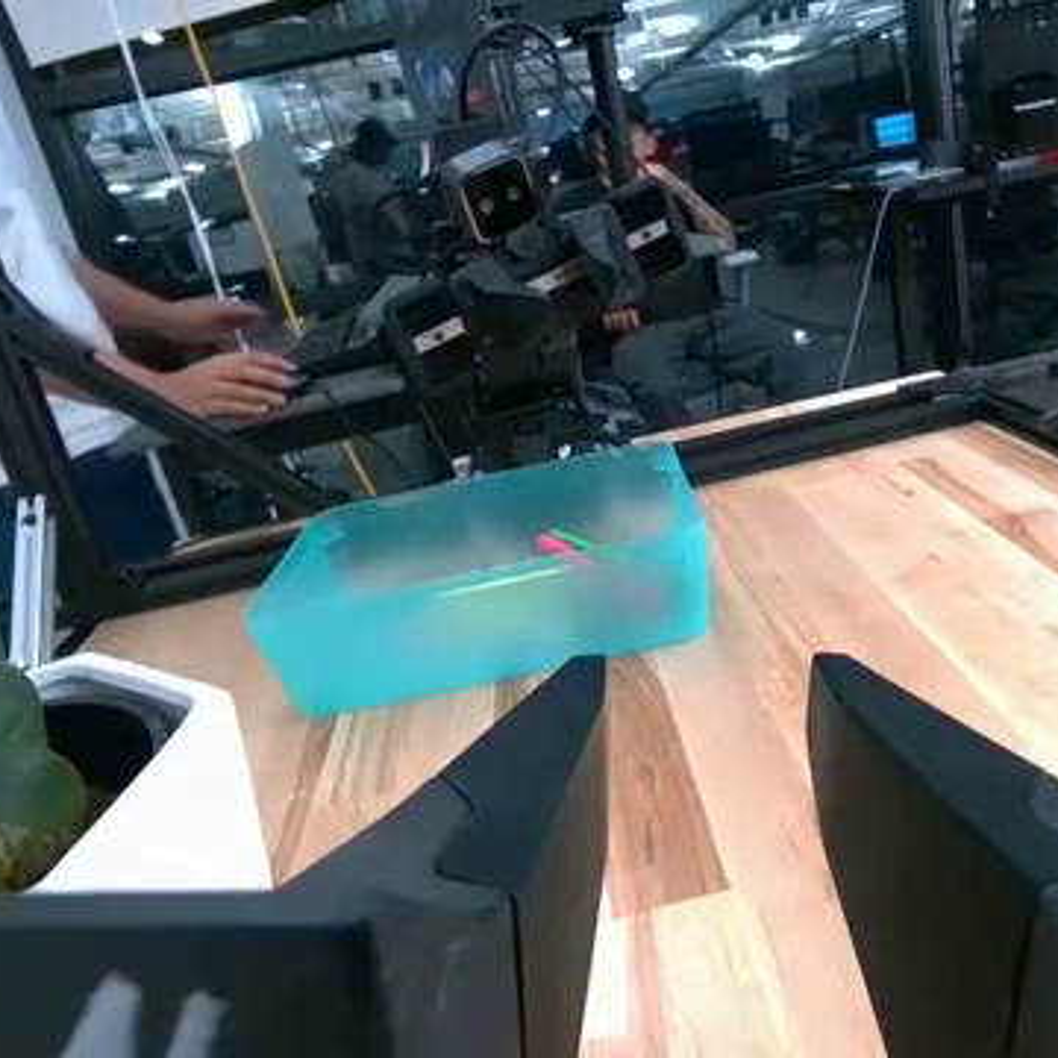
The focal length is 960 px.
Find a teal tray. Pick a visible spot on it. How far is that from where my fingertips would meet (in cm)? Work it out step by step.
Where the fingertips would meet: at (724, 691), depth ≈ 10.9 cm
Teal tray: at (489, 592), depth ≈ 50.5 cm
Ahead = object depth − fingertip depth = 50.5 − 10.9 = 39.6 cm
Right of the fingertips ≈ -8.6 cm
Down from the fingertips ≈ 1.5 cm
Total distance = √(ahead² + right² + down²) = √(39.6² + (-8.6)² + 1.5²) = 40.6 cm
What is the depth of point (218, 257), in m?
3.443
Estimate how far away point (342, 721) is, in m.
0.518
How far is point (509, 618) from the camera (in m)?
0.513
